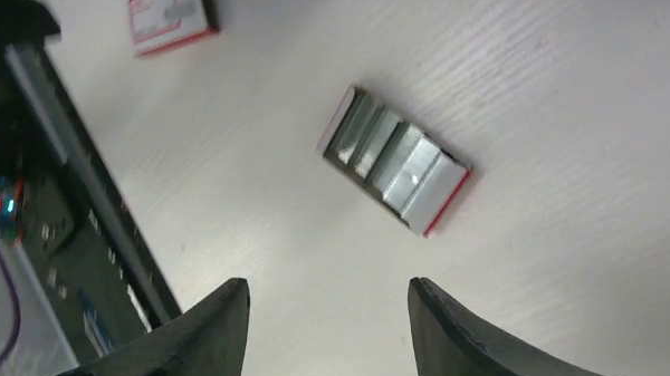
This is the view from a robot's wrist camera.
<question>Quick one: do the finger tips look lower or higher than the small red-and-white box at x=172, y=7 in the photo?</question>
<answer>Lower</answer>
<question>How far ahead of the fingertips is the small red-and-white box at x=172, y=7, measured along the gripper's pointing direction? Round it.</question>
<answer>19 cm</answer>
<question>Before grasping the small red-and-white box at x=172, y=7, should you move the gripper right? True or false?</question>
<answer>False</answer>
